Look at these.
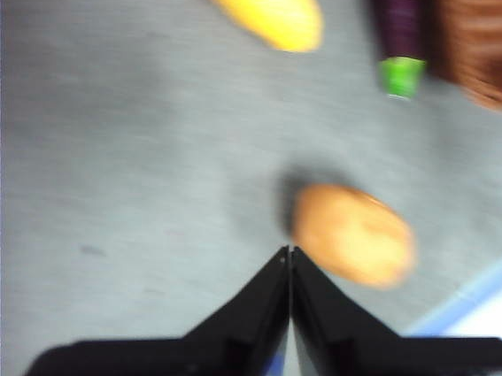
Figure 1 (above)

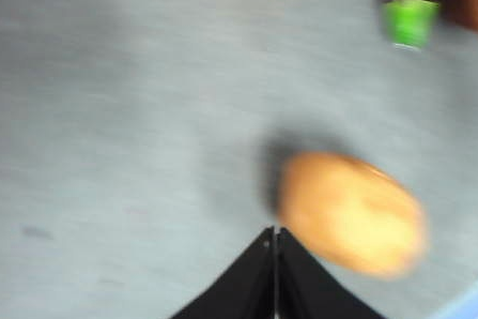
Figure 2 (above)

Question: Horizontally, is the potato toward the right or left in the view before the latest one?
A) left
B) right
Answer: B)

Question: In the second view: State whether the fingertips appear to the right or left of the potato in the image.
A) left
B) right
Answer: A)

